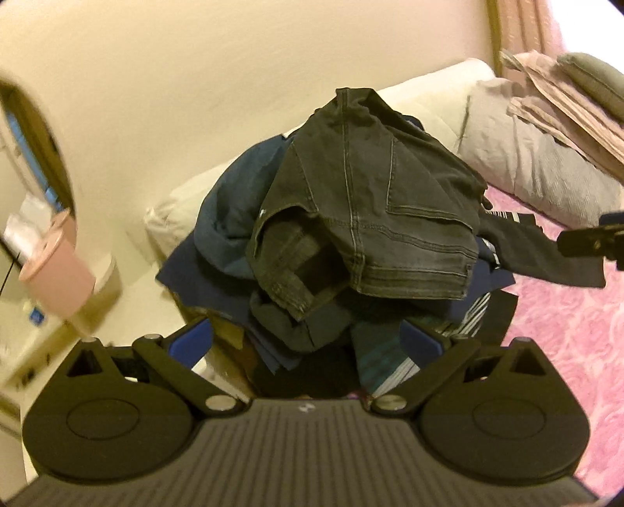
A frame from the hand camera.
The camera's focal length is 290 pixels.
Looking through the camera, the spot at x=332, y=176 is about 15.0 inches away.
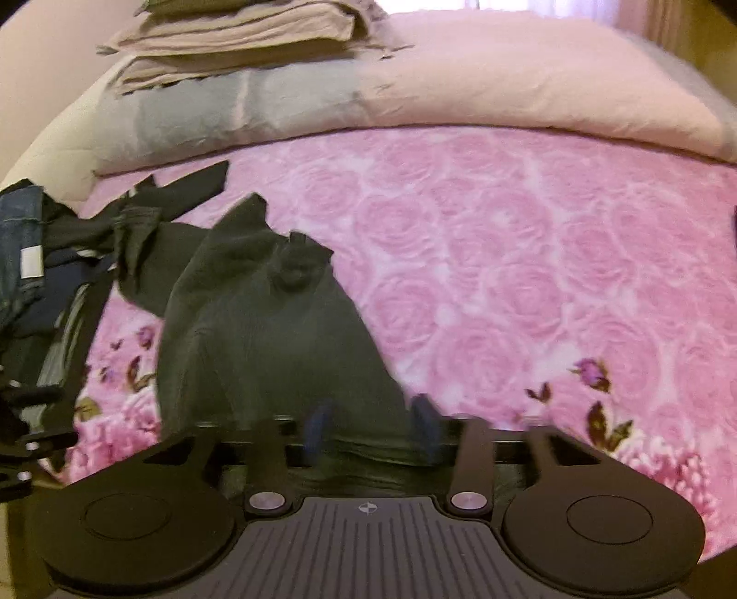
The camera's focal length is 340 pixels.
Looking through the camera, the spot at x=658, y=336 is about 12.1 inches away.
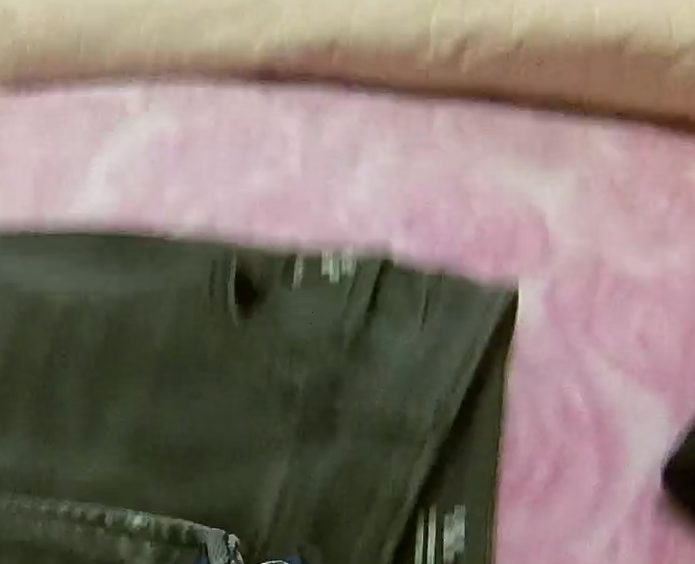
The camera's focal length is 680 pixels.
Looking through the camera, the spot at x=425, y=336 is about 10.6 inches away.
